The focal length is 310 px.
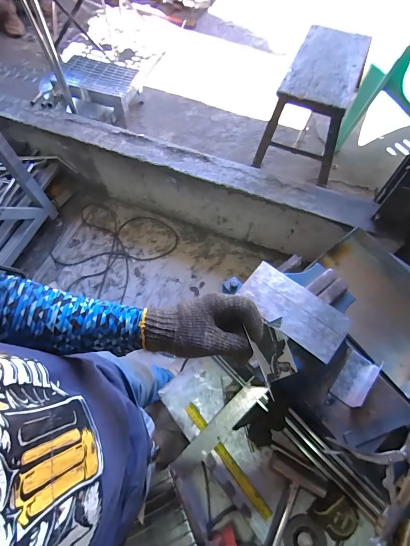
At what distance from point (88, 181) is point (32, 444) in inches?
59.39

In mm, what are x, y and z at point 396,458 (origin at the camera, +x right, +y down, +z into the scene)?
(340, 329, 550)

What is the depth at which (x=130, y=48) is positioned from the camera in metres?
1.73

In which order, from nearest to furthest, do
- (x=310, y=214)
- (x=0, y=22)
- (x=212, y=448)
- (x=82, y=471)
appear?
1. (x=82, y=471)
2. (x=212, y=448)
3. (x=310, y=214)
4. (x=0, y=22)

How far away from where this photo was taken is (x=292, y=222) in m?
1.27

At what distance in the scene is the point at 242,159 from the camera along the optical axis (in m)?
1.44

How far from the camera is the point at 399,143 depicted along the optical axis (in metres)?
1.47

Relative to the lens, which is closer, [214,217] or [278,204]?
[278,204]

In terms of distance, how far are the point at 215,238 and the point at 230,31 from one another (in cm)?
130.1

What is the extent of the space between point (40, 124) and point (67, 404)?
1.47m

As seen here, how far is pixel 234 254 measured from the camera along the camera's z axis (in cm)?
151.7

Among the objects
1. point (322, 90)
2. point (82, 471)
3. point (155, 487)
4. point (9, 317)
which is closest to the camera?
point (82, 471)

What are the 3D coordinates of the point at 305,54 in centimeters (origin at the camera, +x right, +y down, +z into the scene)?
(36.4, -79.5, 112.7)

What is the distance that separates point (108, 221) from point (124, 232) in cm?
12.3

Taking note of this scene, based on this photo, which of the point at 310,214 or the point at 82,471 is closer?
the point at 82,471

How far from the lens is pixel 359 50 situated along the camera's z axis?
115.1cm

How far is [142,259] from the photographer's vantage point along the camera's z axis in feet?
4.98

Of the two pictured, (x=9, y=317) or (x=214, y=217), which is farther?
(x=214, y=217)

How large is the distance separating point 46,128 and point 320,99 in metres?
1.16

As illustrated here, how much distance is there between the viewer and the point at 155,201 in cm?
154.7

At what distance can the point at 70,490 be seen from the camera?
281 millimetres

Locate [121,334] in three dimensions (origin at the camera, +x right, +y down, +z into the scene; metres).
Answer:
(-0.101, 0.075, 0.376)

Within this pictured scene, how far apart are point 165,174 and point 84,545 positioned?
1.24 m
